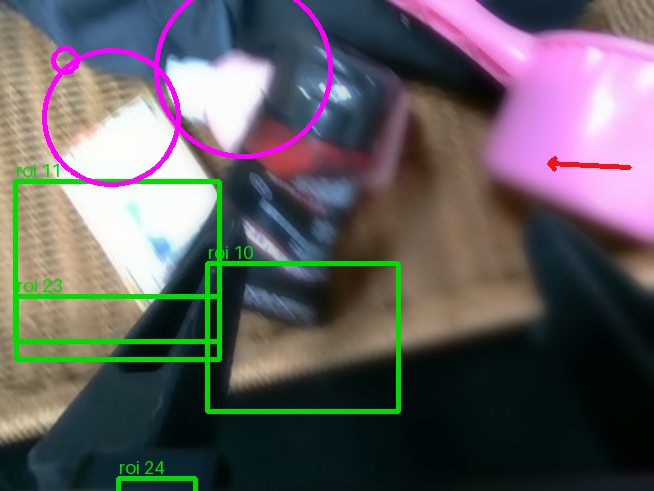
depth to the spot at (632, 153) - 14.5 cm.
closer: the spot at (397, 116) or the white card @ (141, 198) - The spot at (397, 116).
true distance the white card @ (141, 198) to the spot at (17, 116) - 9.8 cm.
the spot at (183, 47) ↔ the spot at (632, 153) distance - 20.4 cm.
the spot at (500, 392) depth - 22.4 cm.
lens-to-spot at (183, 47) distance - 22.1 cm.
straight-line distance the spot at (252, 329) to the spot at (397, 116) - 12.7 cm.
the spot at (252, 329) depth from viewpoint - 22.2 cm.
